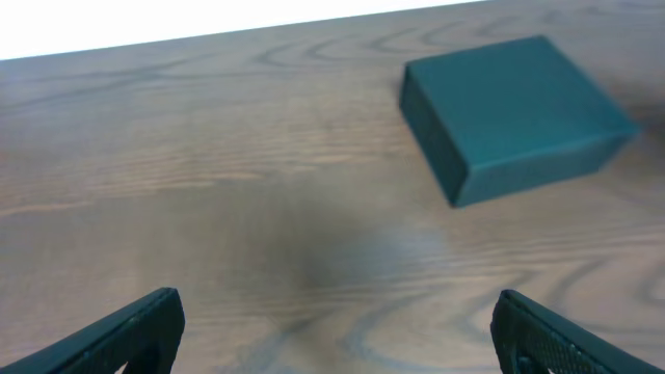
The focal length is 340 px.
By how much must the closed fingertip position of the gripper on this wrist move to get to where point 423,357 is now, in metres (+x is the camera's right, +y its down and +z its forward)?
(0.085, 0.127, 0.221)

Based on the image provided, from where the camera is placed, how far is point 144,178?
1.459 feet

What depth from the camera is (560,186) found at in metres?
0.41

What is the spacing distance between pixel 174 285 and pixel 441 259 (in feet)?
0.96

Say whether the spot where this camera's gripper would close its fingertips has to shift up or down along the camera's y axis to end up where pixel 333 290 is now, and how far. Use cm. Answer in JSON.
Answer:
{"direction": "down", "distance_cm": 7.4}

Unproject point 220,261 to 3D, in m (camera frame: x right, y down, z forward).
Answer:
(-0.127, 0.083, 0.377)

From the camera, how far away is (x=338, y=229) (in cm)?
39.3

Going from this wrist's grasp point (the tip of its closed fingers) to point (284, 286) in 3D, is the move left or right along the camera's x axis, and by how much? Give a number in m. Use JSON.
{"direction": "left", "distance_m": 0.053}

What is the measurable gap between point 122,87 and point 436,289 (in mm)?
566

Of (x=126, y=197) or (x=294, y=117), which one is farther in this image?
(x=294, y=117)

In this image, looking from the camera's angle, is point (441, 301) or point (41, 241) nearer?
point (441, 301)

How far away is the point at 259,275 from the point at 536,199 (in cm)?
33.8

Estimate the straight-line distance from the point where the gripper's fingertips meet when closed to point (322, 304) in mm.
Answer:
266

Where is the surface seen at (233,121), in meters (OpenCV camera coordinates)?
(-0.150, -0.098, 0.497)

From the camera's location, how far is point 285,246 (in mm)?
384

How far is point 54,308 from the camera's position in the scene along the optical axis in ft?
1.16

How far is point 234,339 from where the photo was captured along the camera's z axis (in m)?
0.33

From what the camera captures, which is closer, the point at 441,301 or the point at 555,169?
the point at 441,301

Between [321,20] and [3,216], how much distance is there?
56.9cm

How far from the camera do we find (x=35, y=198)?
0.43 m

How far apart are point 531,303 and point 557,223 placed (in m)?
0.37

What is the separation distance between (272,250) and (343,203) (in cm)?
10.1

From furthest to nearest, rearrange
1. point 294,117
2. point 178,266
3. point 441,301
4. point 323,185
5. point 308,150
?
point 294,117
point 308,150
point 323,185
point 178,266
point 441,301

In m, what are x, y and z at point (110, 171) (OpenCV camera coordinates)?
(-0.304, -0.021, 0.454)

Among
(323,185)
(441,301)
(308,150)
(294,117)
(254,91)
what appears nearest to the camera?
(441,301)

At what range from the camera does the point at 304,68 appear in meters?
0.56

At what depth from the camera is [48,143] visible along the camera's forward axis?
0.49 metres
